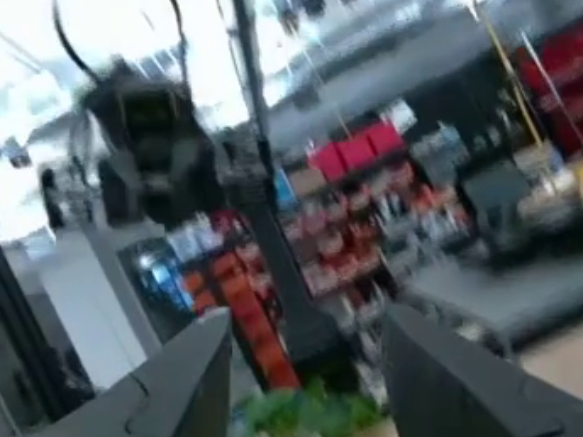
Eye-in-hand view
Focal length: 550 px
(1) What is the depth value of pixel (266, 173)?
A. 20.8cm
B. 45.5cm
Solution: B
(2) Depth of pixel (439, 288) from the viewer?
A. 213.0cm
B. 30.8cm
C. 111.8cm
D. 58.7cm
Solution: D
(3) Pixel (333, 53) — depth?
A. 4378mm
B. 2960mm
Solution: A
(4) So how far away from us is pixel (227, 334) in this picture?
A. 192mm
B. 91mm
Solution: B
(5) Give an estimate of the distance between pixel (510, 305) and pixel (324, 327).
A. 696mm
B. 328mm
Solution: B
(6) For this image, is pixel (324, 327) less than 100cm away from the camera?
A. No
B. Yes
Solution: B
